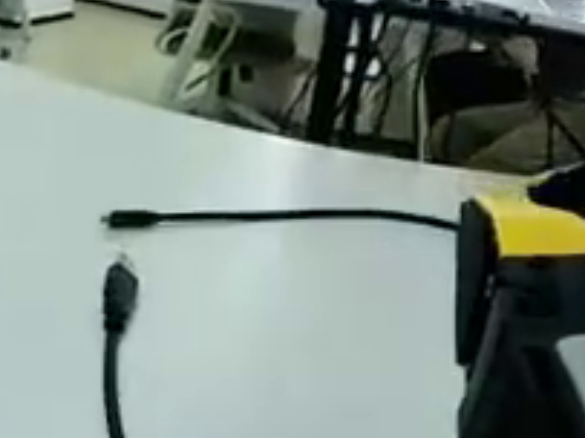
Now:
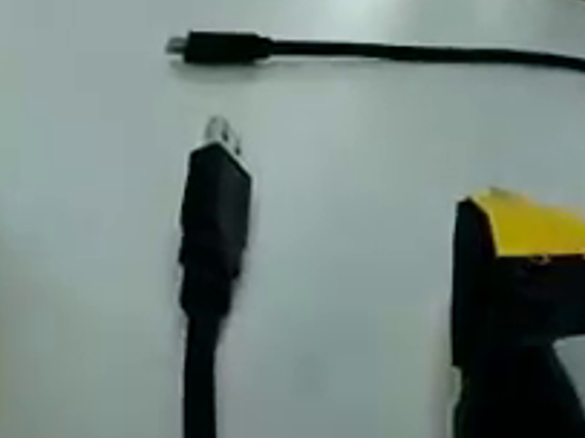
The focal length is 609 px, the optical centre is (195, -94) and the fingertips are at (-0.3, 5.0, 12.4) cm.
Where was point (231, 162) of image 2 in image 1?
[126, 271]
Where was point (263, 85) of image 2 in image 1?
[159, 239]
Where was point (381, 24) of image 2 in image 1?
[247, 197]
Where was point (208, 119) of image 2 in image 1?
[125, 259]
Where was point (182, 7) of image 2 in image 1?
[114, 196]
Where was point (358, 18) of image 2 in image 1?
[233, 194]
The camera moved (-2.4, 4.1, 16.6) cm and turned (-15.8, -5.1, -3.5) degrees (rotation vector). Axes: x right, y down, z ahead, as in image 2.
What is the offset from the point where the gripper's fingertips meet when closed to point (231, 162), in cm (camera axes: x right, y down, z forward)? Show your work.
Same point in image 1: (126, 271)
Lens distortion: too large to triangulate
Depth by eye: about 13.3 cm
Right of the camera: about 0.9 cm
Down from the camera: about 6.0 cm
Offset = (right, down, depth) - fingertips = (0.9, 6.0, 13.3) - (-0.3, 5.0, 12.4) = (1.2, 1.0, 0.9) cm
Would the fingertips close on that exact spot? maybe
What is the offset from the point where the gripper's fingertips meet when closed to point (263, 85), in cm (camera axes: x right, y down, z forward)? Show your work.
Same point in image 1: (159, 239)
Lens distortion: too large to triangulate
Depth by eye: about 20.0 cm
Right of the camera: about 2.3 cm
Down from the camera: about 6.1 cm
Offset = (right, down, depth) - fingertips = (2.3, 6.1, 20.0) - (-0.3, 5.0, 12.4) = (2.6, 1.1, 7.6) cm
Would the fingertips close on that exact spot? no
